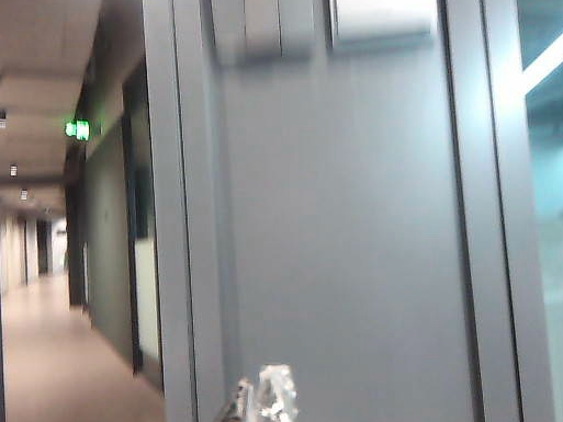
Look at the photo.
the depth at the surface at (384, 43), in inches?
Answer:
16.3
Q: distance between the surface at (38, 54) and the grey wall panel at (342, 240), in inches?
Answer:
155.9
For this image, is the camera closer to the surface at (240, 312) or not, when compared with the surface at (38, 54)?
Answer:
Yes.
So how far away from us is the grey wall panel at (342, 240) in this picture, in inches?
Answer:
16.6
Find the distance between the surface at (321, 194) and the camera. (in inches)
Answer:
16.8
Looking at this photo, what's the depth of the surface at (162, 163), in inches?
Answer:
17.5
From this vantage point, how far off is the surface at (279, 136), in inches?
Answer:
17.0
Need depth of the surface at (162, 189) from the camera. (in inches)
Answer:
17.4
